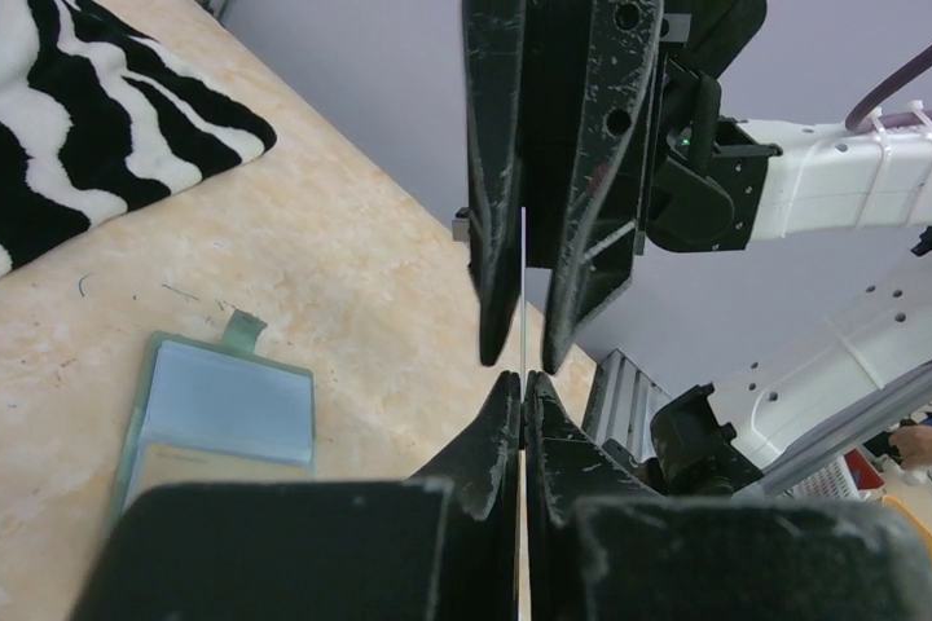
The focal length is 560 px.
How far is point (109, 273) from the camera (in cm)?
35.2
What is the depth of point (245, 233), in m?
0.462
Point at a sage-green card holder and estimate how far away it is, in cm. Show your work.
Pixel: (224, 414)
Opposite edges: (127, 433), (313, 384)
Size in pixels = √((313 − 127)² + (433 − 384)²) = 192 px
Physical size ≈ 11.3 cm
Depth = focal length × physical size ÷ size in pixels = 560 × 11.3 ÷ 192 = 33.0 cm
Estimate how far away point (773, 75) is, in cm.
62.2
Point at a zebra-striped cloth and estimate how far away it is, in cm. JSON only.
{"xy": [67, 117], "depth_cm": 38.0}
